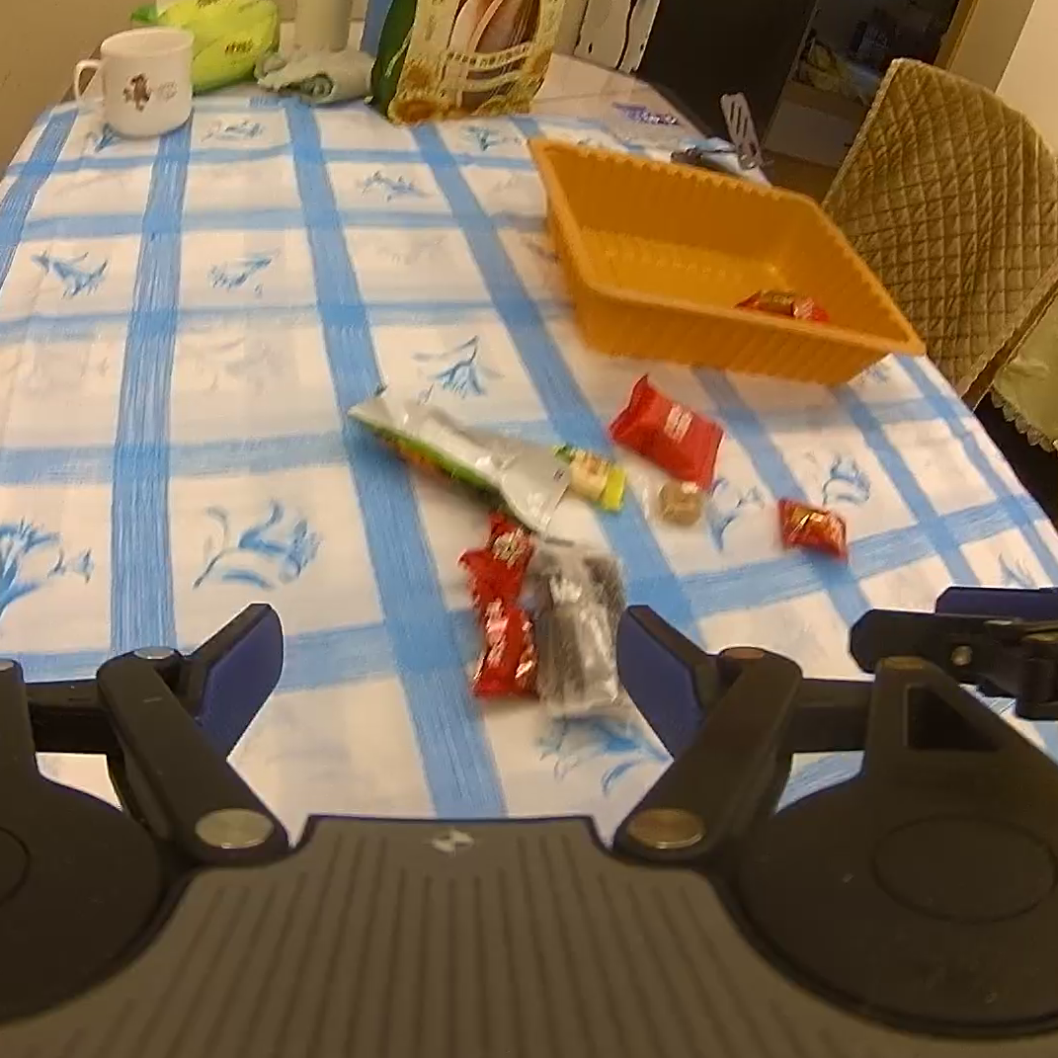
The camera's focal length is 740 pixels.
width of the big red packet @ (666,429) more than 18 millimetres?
Yes.

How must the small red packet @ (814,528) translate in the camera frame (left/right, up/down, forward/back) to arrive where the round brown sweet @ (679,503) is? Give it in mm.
82 millimetres left, 16 millimetres up and 2 millimetres forward.

